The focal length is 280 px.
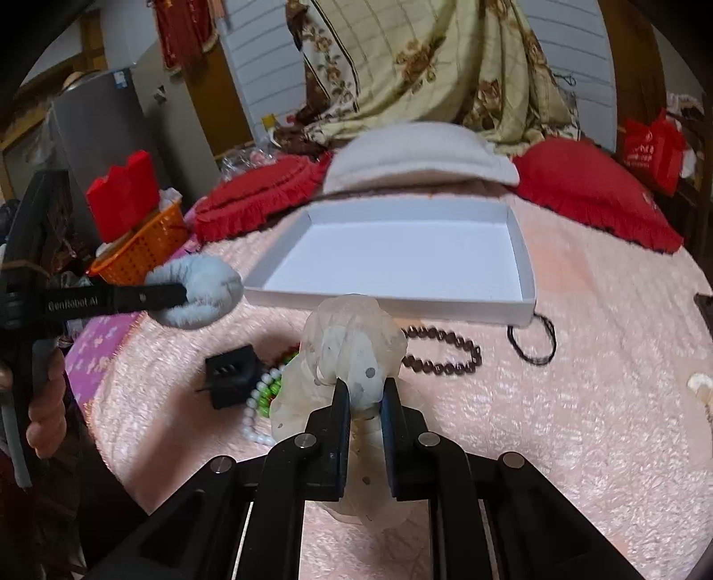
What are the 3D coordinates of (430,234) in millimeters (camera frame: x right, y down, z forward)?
(102, -118, 370)

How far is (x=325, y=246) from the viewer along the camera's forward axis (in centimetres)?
40.6

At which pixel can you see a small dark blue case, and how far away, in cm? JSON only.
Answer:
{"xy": [232, 373], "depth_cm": 24.5}

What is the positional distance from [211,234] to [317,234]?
0.965 ft

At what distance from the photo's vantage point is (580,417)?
0.157 m

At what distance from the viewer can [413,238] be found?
0.372m

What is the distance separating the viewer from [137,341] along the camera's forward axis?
14.43 inches

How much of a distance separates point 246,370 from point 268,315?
0.098m

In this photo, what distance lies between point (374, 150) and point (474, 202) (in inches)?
9.62

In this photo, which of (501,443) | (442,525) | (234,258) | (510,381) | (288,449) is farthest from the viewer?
(234,258)

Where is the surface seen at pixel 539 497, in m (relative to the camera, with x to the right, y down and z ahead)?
(0.047, 0.047, 0.048)

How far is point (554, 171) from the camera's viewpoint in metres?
0.361

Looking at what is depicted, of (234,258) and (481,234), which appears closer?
(481,234)

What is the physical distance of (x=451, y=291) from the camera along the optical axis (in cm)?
28.4

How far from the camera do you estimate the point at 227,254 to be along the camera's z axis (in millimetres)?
483

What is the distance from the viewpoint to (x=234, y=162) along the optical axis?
0.871 meters

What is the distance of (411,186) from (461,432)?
0.484 meters

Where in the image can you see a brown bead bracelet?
[446,353]

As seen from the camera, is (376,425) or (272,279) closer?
(376,425)
